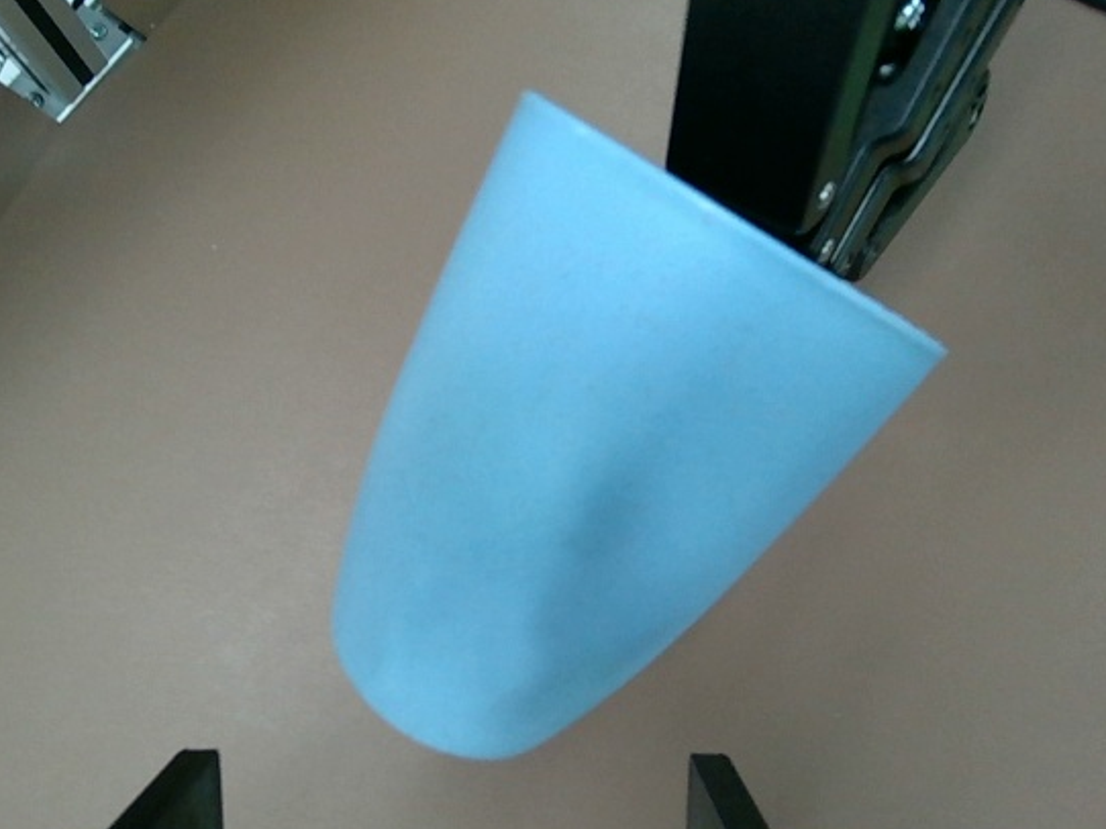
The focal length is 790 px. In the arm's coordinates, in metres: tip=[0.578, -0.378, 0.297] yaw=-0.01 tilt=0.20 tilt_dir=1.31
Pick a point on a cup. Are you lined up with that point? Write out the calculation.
Cup: at (625, 480)
Spot straight below the gripper: (463, 698)
Offset right in the image ~ 0.042 m
Offset up in the image ~ 0.062 m
Image right, in the arm's axes = (cos(yaw), sin(yaw)) = (cos(-0.01), sin(-0.01)) = (1.000, -0.010)
Image up, in the arm's axes = (-sin(yaw), cos(yaw)) = (0.010, 1.000)
Move = offset right * image right + offset up * image up = 0.042 * (1.000, -0.010) + 0.062 * (0.010, 1.000) = (0.043, 0.062) m
Goal = tip + move = (0.578, -0.378) + (0.043, 0.062) = (0.621, -0.316) m
Length of the move = sqrt(0.043**2 + 0.062**2) = 0.075 m
Lined up (within 0.02 m)? 0.075 >= 0.02, so no
